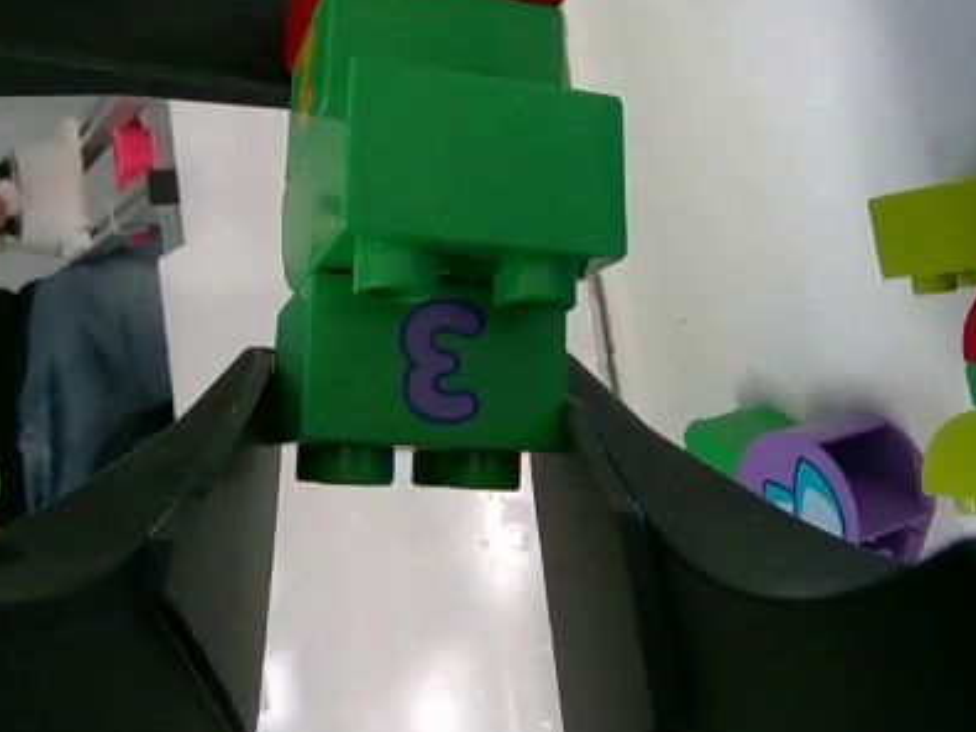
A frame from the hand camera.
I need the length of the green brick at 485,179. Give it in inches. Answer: ~1.7 inches.
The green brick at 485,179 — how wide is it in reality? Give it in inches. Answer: ~0.9 inches.
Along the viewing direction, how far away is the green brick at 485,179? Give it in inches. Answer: ~4.3 inches.
